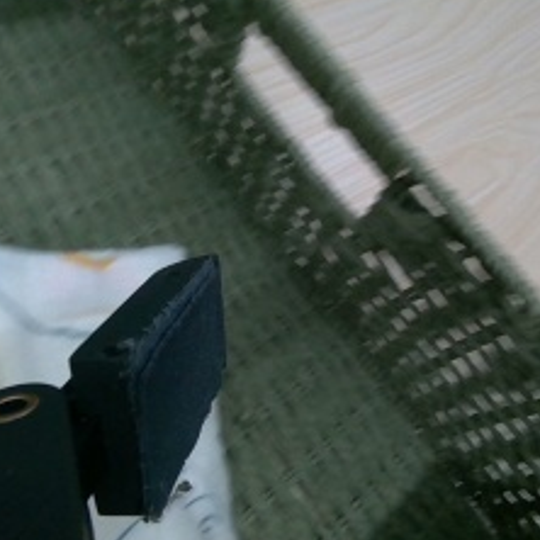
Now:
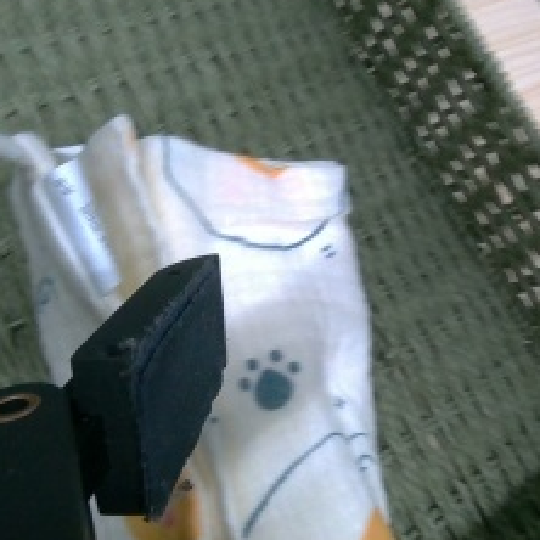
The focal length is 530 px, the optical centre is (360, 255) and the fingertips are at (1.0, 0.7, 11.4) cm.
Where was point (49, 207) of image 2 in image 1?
out of view
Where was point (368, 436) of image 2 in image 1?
[215, 497]
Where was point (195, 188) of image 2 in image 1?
[17, 290]
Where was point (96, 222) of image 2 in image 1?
out of view
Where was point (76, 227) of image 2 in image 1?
out of view
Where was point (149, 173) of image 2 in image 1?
out of view
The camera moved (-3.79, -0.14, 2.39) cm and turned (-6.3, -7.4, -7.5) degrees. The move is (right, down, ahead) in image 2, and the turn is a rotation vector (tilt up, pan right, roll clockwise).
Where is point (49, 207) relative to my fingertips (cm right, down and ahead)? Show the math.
Match in image 1: out of view, so can't triangulate
Depth by eye ≈ 12.8 cm
Right of the camera = (x - centre x) · depth / focal length = (49 - 360) · 12.8 / 530 = -7.5 cm
Down from the camera = (y - centre y) · depth / focal length = (207 - 255) · 12.8 / 530 = -1.2 cm
From the fingertips = (right, down, depth) - fingertips = (-7.5, -1.2, 12.8) - (1.0, 0.7, 11.4) = (-8.5, -1.9, 1.4) cm
Would closing now pinch that exact spot? no
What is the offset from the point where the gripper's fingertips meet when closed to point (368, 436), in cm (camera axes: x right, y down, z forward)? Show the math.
Match in image 1: (215, 497)
Lens distortion: small
Corrected for the turn = (215, 497) rotated by (6.3, 7.4, 7.5) degrees = (266, 409)
Disparity in x = 266 - 368 = -102 px
Pixels from centre = 266 - 360 = -94 px
Depth = (focal length · move right - pixels from centre · move ahead) / disparity = (530 · (-3.79) - (-94) · 2.39) / (-102) = (-2008.7 - (-224.66)) / (-102) = -1784.04 / (-102) = 17.5 cm
Right of the camera = (x - centre x) · depth / focal length = (368 - 360) · 17.5 / 530 = 0.3 cm
Down from the camera = (y - centre y) · depth / focal length = (436 - 255) · 17.5 / 530 = 6.0 cm
From the fingertips = (right, down, depth) - fingertips = (0.3, 6.0, 17.5) - (1.0, 0.7, 11.4) = (-0.7, 5.3, 6.1) cm
Would closing now pinch that exact spot? no
